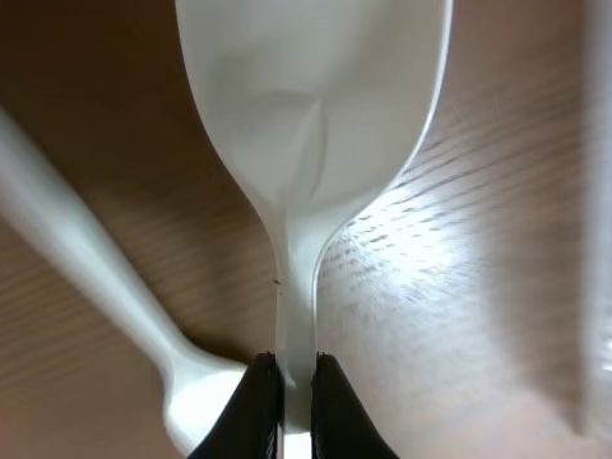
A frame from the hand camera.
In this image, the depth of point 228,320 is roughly 13 centimeters.
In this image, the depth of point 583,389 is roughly 17 centimeters.
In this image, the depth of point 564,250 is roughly 13 centimeters.
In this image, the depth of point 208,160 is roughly 10 centimeters.
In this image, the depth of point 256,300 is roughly 12 centimeters.
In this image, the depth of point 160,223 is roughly 11 centimeters.
